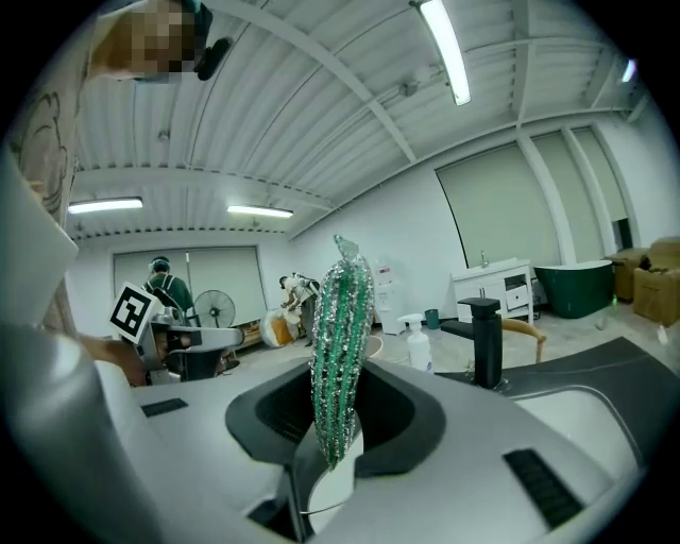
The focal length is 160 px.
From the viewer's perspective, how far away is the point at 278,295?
4.338 meters

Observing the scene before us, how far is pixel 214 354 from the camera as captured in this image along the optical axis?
17.5 centimetres

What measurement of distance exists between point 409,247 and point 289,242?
11.702ft

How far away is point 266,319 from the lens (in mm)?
3323

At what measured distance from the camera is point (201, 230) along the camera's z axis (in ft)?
9.686

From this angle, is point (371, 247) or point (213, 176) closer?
point (213, 176)

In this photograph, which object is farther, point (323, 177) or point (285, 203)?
point (285, 203)

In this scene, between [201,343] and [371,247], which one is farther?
[371,247]

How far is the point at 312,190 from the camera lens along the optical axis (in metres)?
2.886

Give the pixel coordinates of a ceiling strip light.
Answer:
(447, 48)

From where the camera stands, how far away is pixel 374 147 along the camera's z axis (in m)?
2.018

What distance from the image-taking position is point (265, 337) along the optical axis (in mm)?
3148

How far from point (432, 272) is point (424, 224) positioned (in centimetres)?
81.8

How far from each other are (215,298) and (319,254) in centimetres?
259.6

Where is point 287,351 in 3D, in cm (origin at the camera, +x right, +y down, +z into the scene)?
(-104.8, 145.1, 292.9)

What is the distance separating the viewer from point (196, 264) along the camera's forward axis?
296.3 cm

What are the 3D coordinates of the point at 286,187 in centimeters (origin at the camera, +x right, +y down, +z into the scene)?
(-97.2, -163.0, 257.8)

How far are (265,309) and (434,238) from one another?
4.275 m
